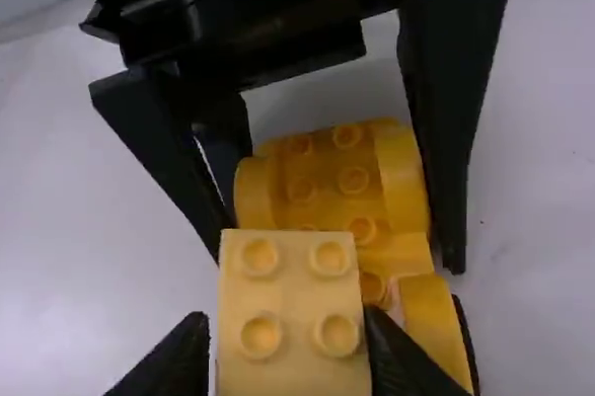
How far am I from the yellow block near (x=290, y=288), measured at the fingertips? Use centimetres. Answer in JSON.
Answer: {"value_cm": 1.6}
